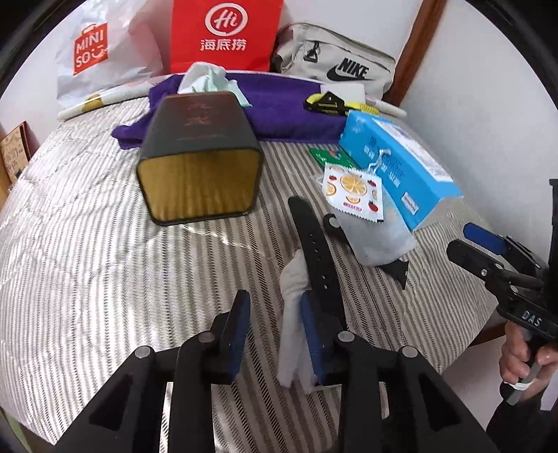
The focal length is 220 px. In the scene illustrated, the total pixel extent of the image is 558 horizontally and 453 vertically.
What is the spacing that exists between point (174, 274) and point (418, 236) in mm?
237

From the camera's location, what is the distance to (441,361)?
126 mm

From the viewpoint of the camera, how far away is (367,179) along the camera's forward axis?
0.204 m

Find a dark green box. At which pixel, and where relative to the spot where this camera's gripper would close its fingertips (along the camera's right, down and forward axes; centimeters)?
(199,167), offset (-4.5, -7.9, -1.4)

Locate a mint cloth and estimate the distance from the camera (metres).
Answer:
(209, 77), 0.196 metres

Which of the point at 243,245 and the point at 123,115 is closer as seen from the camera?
the point at 243,245

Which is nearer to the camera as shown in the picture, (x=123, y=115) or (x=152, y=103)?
(x=152, y=103)

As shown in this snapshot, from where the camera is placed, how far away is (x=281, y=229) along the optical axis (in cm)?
16.6

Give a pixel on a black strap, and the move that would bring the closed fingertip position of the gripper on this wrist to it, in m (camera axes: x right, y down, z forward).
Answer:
(314, 240), offset (0.027, -0.035, 0.019)

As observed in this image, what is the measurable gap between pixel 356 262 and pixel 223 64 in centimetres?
47.1

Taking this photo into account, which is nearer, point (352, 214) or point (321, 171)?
point (352, 214)

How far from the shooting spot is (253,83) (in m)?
0.322

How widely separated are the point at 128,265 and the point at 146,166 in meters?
0.071

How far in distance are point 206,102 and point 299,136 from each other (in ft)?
0.428

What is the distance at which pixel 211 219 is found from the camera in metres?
0.157

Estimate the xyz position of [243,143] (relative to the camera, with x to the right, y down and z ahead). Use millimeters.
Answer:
(-19, -59, 117)

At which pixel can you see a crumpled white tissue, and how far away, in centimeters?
[293, 314], 12.6 centimeters

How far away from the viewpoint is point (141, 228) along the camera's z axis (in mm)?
141

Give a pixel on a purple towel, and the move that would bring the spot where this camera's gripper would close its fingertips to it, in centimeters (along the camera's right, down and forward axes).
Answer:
(279, 105), offset (0.6, -25.6, 16.5)

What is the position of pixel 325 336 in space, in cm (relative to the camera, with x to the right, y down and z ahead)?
(2.0, 3.9, 8.0)

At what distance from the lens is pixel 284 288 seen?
5.41 inches

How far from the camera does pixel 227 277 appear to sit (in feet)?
0.448
